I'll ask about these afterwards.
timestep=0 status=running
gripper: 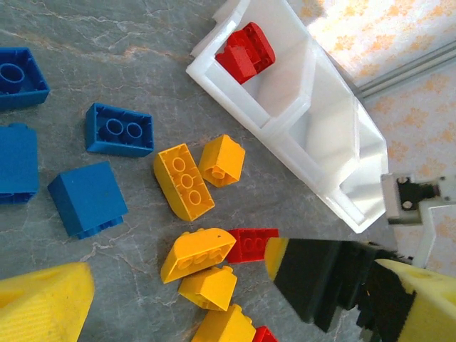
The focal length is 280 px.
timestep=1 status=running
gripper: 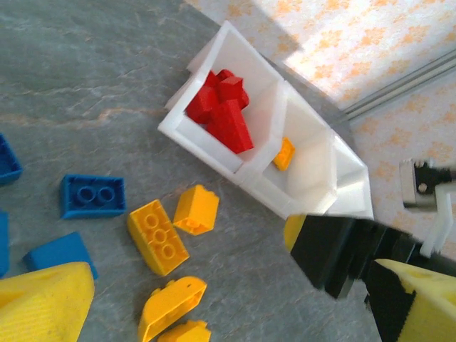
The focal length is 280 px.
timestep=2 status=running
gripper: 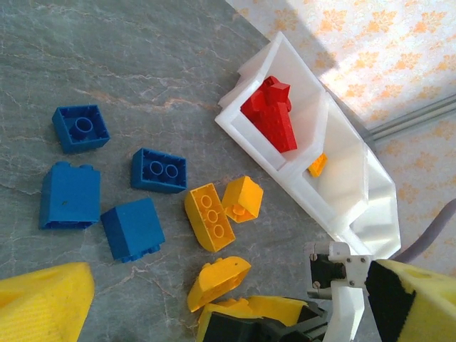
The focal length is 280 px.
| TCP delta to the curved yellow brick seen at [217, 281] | 9 millimetres to the left / 120 millimetres down / 108 millimetres forward |
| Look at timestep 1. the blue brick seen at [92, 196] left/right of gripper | left |
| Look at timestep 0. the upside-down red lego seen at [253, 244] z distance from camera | 282 millimetres |
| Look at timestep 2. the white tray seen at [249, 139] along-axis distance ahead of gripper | 255 millimetres |
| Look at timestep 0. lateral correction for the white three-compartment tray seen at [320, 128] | right |
